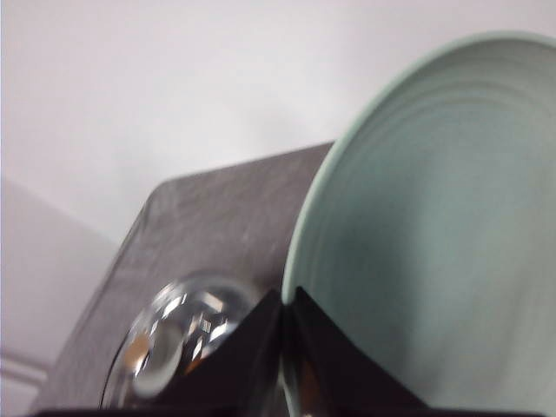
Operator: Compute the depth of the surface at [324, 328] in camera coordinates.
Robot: 0.095 metres
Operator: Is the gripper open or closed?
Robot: It looks closed on the rim of the pale green disc.
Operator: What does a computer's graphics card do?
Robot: It produces the images shown on the screen.
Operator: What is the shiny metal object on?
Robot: a dark grey surface
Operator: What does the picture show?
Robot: A large pale green plate-like disc is close to the camera at a dark gripper, with a shiny round metal object on a dark grey surface behind it.
